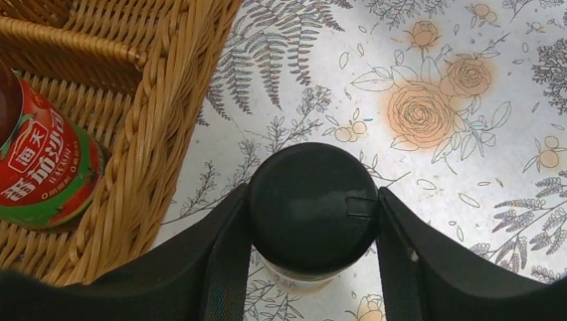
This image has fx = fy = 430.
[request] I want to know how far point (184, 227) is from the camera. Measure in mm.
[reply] 234mm.
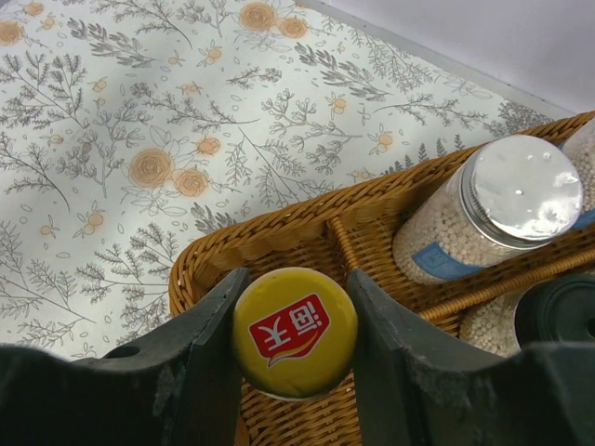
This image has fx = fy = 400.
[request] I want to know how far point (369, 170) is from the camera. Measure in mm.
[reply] 373mm.
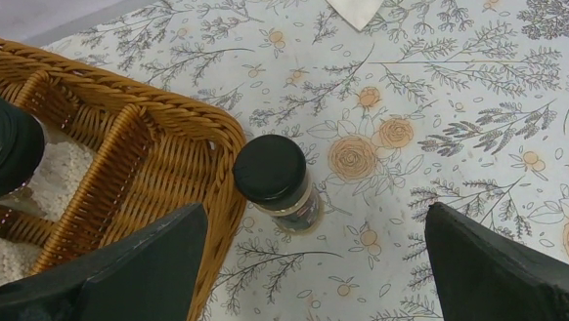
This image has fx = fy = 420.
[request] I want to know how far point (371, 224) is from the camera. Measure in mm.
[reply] 316mm.
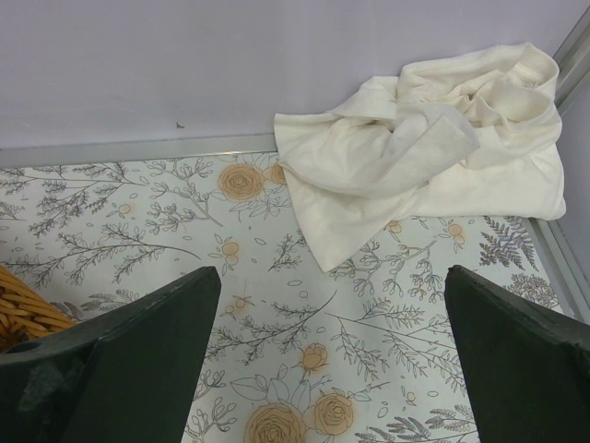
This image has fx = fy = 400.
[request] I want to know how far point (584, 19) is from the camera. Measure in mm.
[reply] 324mm.
